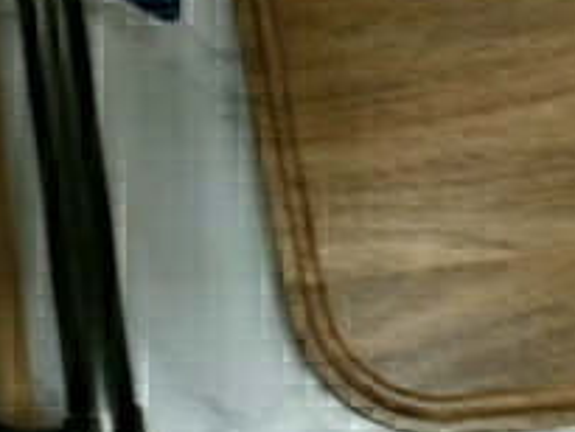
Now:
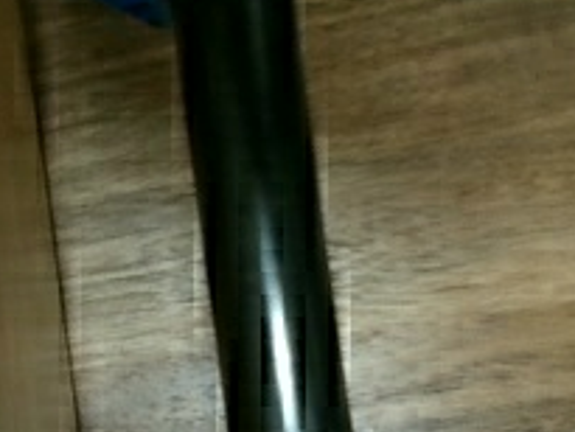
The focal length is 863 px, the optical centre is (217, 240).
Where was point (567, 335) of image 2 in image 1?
out of view
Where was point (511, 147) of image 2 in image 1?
out of view
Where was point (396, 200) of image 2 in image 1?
out of view
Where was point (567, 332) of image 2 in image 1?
out of view
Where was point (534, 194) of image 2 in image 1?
out of view
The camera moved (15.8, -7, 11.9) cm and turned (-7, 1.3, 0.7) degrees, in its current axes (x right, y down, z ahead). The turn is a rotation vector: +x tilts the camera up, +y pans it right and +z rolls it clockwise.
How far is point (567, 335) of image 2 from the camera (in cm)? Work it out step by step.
Match in image 1: out of view, so can't triangulate
Depth by eye ≈ 21.1 cm
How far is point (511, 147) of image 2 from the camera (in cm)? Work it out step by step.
Match in image 1: out of view, so can't triangulate
Depth by eye ≈ 21.2 cm
